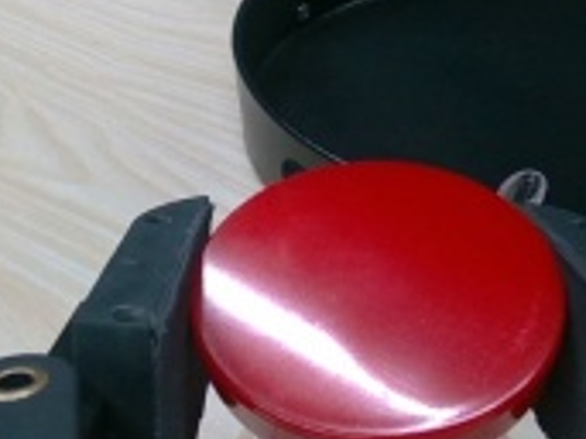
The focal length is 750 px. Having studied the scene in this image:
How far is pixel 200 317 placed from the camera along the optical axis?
8.1 cm

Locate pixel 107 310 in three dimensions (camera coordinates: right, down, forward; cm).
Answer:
(-1.8, 0.9, 7.2)

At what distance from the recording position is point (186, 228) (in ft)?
0.303

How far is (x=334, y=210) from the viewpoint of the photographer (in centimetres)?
9.2

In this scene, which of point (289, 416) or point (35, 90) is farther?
point (35, 90)

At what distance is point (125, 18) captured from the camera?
0.400 meters

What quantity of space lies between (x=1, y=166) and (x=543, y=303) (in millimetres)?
274

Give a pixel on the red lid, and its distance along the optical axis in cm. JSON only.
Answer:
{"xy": [382, 296], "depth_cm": 8.2}

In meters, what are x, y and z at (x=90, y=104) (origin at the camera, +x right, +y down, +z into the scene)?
(-0.092, -0.052, 0.338)

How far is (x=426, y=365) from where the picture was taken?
7.5cm

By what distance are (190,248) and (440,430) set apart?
0.117 ft

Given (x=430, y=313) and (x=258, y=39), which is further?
(x=258, y=39)

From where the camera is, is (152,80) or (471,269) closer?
(471,269)

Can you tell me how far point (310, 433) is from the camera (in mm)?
70

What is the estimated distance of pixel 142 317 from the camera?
0.072 metres

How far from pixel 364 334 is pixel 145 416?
0.024 metres

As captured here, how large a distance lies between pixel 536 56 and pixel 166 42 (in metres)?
0.180

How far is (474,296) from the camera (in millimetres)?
81
